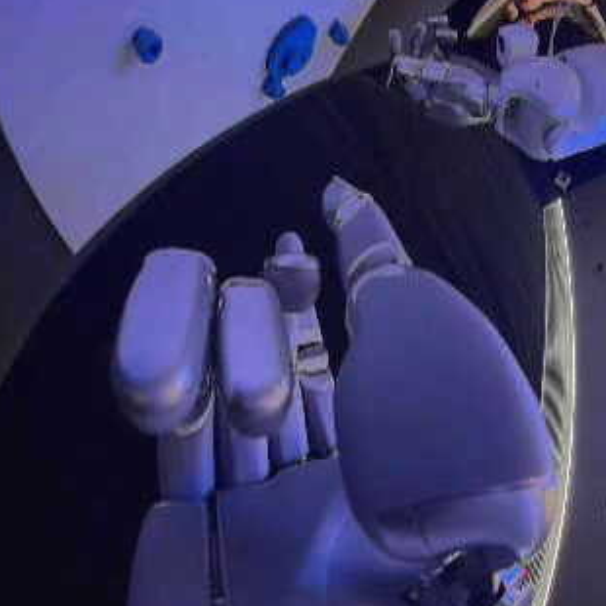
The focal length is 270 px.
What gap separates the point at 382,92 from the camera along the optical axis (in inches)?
37.88

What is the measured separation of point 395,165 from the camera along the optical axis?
0.888 m

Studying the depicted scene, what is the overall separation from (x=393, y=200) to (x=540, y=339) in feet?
4.103

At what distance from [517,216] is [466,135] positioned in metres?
0.581

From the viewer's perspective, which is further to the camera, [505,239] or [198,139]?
[505,239]

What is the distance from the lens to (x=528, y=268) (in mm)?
1252

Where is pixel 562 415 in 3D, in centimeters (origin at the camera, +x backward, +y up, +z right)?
(-101.9, -56.2, 152.4)

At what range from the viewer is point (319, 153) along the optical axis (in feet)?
2.473

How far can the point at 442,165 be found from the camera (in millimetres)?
1032

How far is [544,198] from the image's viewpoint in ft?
5.855

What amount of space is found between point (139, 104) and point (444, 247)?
1010 millimetres

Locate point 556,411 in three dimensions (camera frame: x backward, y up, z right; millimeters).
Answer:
(-1017, -527, 1450)

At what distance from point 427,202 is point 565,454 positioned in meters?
1.448

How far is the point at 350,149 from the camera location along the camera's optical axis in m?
0.811

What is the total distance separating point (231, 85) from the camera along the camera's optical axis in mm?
211

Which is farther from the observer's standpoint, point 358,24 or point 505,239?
point 505,239

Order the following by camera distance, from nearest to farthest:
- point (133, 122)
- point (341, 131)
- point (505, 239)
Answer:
point (133, 122)
point (341, 131)
point (505, 239)

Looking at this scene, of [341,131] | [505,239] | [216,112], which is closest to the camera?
[216,112]

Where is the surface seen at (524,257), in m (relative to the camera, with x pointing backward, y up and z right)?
(-1.256, 0.238, 1.375)

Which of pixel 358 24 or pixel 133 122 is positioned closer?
pixel 133 122

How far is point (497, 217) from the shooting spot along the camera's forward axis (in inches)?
46.26

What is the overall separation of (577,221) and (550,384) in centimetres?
141.0

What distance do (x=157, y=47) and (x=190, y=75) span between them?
0.072 m
